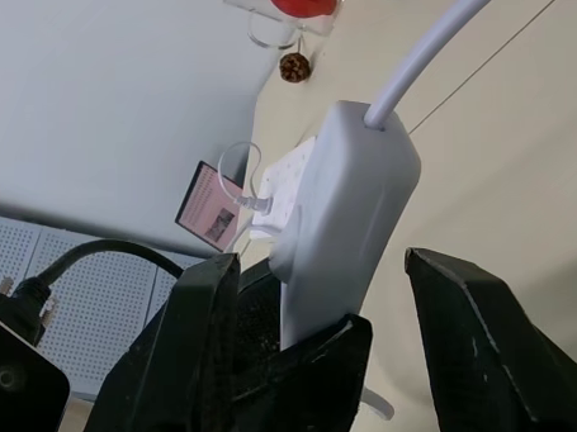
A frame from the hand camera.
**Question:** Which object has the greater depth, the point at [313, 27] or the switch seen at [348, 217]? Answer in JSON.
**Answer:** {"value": "point at [313, 27]"}

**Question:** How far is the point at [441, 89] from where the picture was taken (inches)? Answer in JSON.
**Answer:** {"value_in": 11.9}

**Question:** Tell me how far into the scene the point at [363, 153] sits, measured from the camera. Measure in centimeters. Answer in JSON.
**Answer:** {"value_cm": 8.0}

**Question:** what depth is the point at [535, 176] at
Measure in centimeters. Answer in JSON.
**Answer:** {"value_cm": 20.9}

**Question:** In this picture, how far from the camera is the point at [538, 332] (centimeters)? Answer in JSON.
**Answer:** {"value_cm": 6.9}

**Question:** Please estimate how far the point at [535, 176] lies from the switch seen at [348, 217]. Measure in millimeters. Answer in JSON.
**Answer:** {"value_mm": 155}

